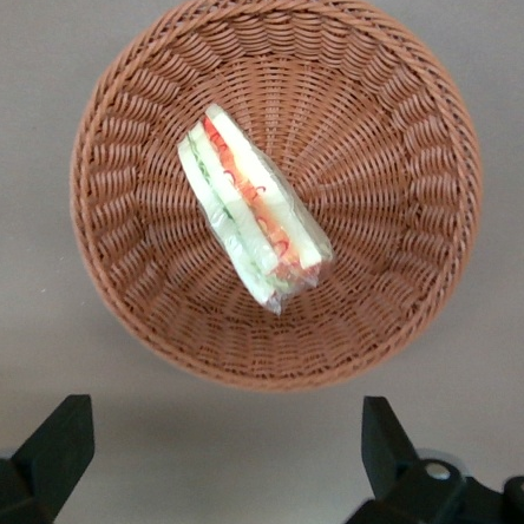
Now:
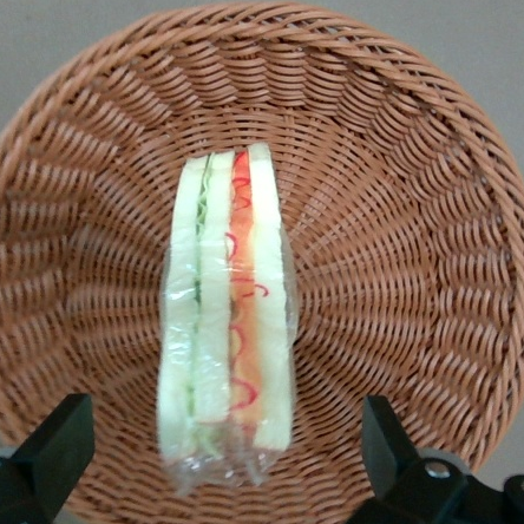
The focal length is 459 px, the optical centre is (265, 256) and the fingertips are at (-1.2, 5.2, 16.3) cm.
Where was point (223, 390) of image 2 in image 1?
[269, 252]
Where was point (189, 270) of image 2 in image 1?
[216, 205]
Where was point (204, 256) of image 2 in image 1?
[220, 193]
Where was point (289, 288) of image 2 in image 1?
[277, 178]
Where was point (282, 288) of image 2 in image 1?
[271, 179]
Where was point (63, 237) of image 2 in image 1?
[141, 242]
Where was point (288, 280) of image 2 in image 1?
[273, 173]
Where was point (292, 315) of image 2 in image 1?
[287, 191]
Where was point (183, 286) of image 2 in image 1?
[218, 215]
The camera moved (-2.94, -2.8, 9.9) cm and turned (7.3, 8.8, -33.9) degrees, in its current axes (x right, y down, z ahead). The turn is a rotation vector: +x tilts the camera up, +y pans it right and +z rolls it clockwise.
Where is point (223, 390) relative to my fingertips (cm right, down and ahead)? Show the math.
Match in image 1: (269, 252)
Lens distortion: small
With the camera's turn undone = (269, 252) rotated by (-7.3, -8.8, 33.9) degrees = (186, 290)
Parallax in y = 290 − 390 = -100 px
Pixels from centre = 290 − 256 = 34 px
Depth = (focal length × move down − pixels from centre × move ahead) / parallax = (459 × (-2.8) − 34 × 9.9) / (-100) = (-1285.2 − 336.6) / (-100) = -1621.8 / (-100) = 16.2 cm
Right of the camera = (x − centre x) × depth / focal length = (223 − 265) × 16.2 / 459 = -1.5 cm
Down from the camera = (y − centre y) × depth / focal length = (390 − 256) × 16.2 / 459 = 4.7 cm
From the fingertips = (right, down, depth) − fingertips = (-1.5, 4.7, 16.2) − (-1.2, 5.2, 16.3) = (-0.3, -0.5, -0.1) cm
Between the fingers? yes
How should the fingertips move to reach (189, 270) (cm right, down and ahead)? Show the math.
Match in image 1: (216, 205)
Lens distortion: small
With the camera's turn undone = (216, 205) rotated by (-7.3, -8.8, 33.9) degrees = (169, 221)
Parallax in y = 221 − 270 = -49 px
Pixels from centre = 221 − 256 = -35 px
Depth = (focal length × move down − pixels from centre × move ahead) / parallax = (459 × (-2.8) − (-35) × 9.9) / (-49) = (-1285.2 − (-346.5)) / (-49) = -938.7 / (-49) = 19.2 cm
Right of the camera = (x − centre x) × depth / focal length = (189 − 265) × 19.2 / 459 = -3.2 cm
Down from the camera = (y − centre y) × depth / focal length = (270 − 256) × 19.2 / 459 = 0.6 cm
From the fingertips = (right, down, depth) − fingertips = (-3.2, 0.6, 19.2) − (-1.2, 5.2, 16.3) = (-2.0, -4.6, 2.9) cm
Between the fingers? no
